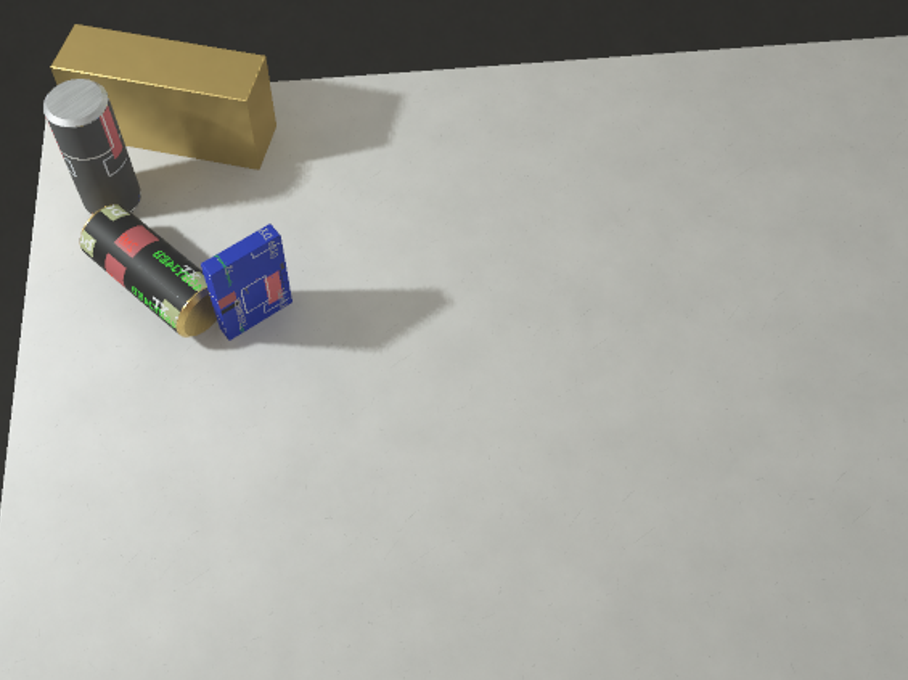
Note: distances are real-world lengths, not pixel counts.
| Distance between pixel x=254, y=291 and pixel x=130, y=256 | 0.111 meters |
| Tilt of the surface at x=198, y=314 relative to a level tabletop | 89 degrees |
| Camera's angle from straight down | 30 degrees |
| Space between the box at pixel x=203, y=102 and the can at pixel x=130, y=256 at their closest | 0.091 meters |
